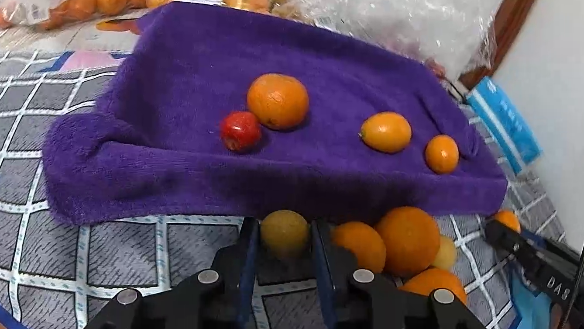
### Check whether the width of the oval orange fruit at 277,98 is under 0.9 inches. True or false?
False

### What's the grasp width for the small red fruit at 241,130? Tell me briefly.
Looks like 0.9 inches.

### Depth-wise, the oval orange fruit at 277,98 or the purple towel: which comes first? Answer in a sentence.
Pretty sure it's the purple towel.

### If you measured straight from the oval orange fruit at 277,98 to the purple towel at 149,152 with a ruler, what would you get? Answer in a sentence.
I get 3.6 inches.

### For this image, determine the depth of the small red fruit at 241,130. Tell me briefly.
Looks like 5.8 inches.

